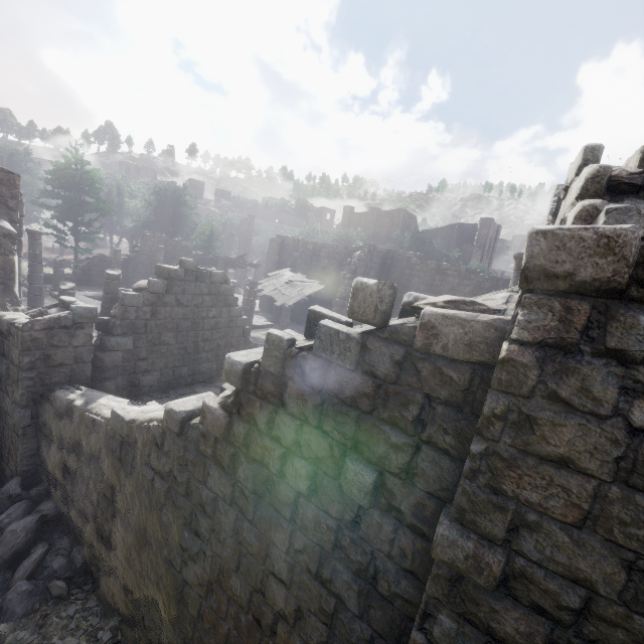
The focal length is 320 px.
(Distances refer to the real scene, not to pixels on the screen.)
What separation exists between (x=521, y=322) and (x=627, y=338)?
1.72ft

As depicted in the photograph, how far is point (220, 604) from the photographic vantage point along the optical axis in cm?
448

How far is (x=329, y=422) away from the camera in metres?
3.36

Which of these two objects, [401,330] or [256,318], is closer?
[401,330]

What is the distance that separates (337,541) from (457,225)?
2047 inches

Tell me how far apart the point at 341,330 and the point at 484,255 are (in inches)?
1793

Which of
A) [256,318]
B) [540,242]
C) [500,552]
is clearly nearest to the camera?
[540,242]

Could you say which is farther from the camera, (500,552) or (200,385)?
(200,385)

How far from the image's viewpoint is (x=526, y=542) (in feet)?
7.16

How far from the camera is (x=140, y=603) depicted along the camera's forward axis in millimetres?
5531

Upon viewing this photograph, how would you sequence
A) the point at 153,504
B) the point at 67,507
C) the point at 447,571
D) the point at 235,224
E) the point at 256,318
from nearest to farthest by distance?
the point at 447,571
the point at 153,504
the point at 67,507
the point at 256,318
the point at 235,224

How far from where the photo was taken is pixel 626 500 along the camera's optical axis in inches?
74.8

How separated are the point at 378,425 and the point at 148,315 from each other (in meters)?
8.46

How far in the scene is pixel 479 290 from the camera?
66.5ft

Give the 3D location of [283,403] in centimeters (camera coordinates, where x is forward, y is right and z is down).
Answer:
(370, -45, 93)

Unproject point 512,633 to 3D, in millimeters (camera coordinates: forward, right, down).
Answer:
(2264, 1341, 2189)

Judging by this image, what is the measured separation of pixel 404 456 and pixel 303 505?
4.73ft

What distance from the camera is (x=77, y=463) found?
6.36 m

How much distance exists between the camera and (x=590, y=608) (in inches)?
79.6

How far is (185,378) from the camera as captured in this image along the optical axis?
11.0m

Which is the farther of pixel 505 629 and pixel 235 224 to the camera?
pixel 235 224

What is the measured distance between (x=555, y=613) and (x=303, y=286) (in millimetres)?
21108

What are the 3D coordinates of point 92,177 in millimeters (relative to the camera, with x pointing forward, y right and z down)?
(30594, -21846, -13719)
